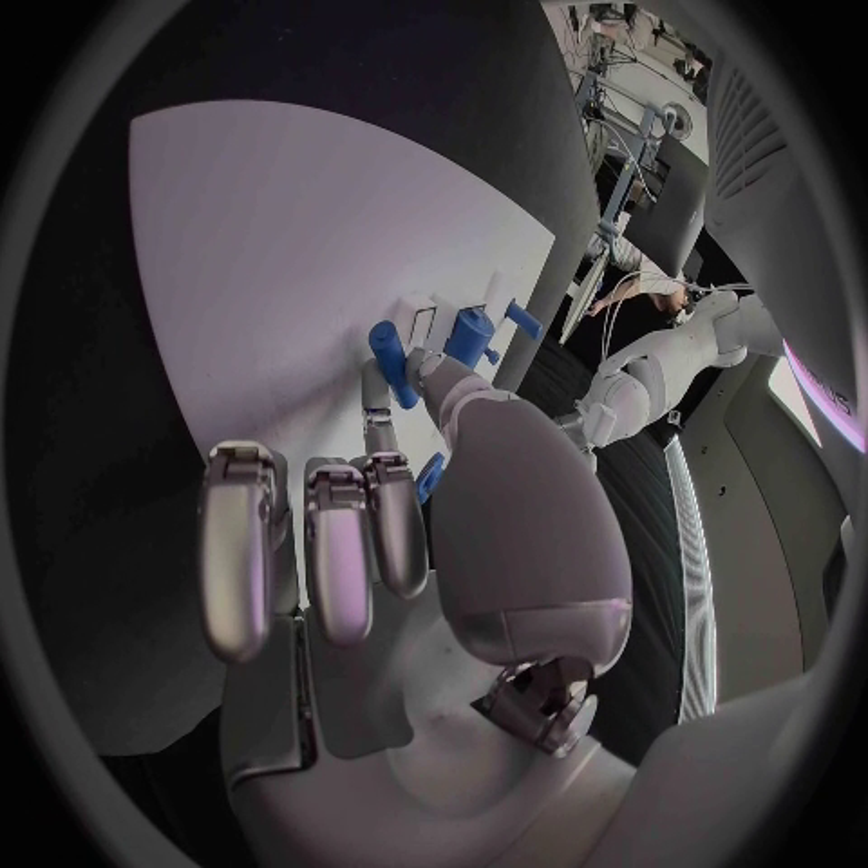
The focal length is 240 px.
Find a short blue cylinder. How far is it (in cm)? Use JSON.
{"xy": [471, 333], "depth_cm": 15.1}
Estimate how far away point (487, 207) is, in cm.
13.8
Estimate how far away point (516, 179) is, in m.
0.14
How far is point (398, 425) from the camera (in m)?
0.22
